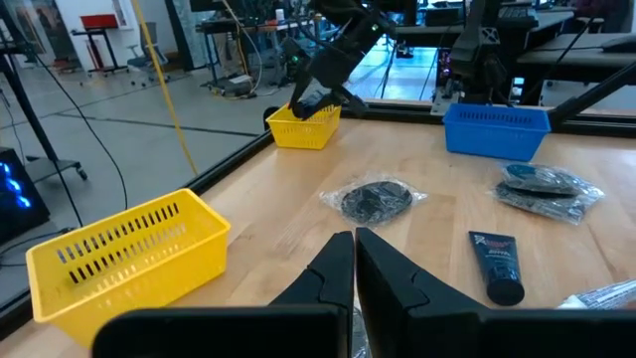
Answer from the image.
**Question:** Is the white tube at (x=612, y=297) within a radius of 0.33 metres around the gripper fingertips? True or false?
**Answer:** True

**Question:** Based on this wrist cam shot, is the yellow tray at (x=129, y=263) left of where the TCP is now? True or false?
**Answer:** True

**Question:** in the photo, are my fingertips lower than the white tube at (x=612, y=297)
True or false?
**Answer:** False

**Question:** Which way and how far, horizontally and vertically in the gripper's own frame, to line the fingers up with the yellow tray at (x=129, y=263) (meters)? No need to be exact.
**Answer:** 0.21 metres to the left; 0.14 metres down

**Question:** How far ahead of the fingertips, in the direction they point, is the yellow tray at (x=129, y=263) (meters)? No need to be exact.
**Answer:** 0.19 metres

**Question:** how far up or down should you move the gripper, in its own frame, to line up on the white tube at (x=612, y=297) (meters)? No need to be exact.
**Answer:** 0.11 metres down

